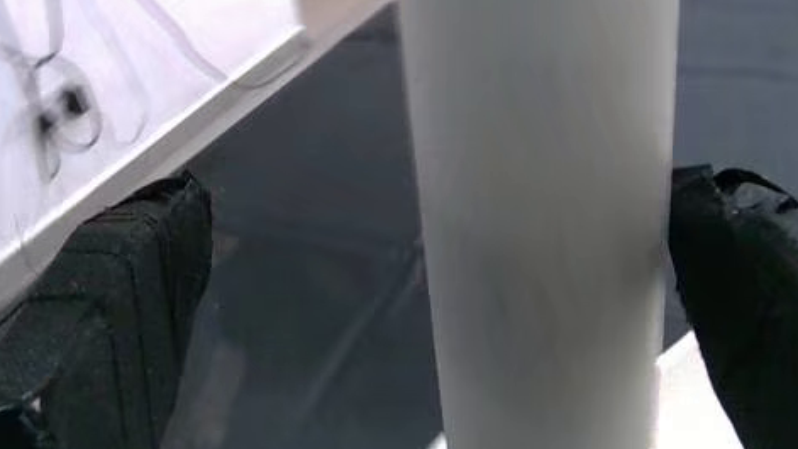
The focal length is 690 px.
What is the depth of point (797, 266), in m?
0.071
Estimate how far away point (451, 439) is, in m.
0.107
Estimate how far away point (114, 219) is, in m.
0.087
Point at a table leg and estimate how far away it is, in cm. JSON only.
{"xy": [536, 116], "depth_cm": 7.9}
